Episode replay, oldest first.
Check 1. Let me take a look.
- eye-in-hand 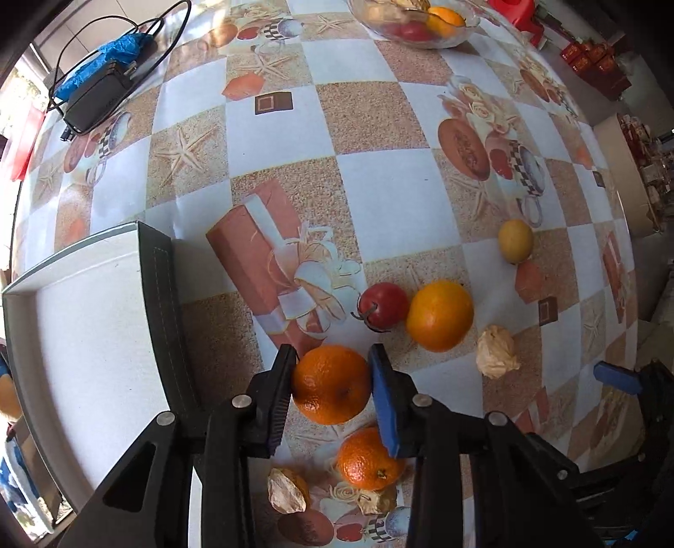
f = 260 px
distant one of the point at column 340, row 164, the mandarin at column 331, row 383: the point at column 340, row 164
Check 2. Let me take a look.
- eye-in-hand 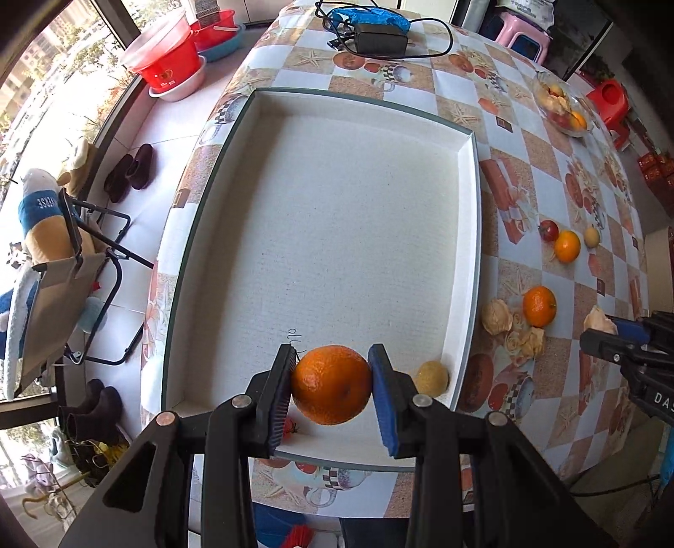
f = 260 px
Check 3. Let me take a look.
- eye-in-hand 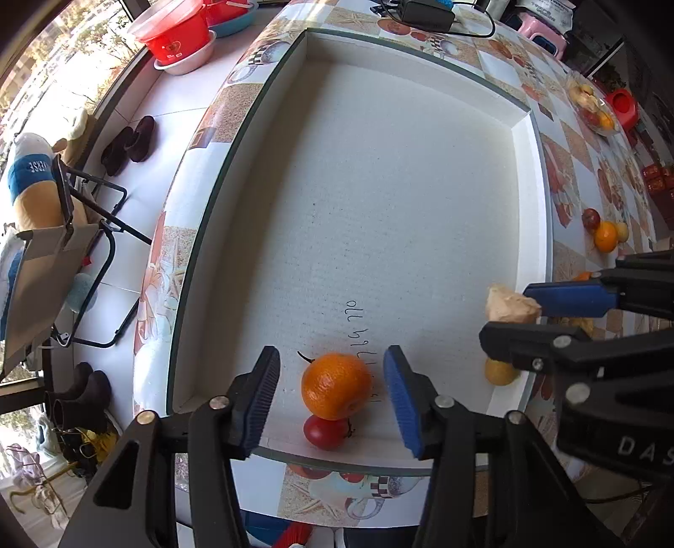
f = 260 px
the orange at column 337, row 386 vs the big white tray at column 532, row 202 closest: the orange
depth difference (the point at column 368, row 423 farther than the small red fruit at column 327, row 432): 2.1 cm
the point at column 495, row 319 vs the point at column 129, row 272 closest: the point at column 495, row 319
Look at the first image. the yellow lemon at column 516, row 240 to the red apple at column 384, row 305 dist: 9.2 cm
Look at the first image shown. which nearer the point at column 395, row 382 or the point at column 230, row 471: the point at column 230, row 471
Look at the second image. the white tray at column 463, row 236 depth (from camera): 19.1 cm
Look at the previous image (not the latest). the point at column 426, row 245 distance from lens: 19.8 cm
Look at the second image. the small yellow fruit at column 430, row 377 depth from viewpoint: 16.7 cm
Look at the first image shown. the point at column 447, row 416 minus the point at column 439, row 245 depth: -7.2 cm
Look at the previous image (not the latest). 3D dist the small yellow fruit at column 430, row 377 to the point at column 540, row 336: 11.4 cm
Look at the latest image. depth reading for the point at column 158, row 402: 13.5 cm
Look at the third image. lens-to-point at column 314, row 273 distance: 14.6 cm
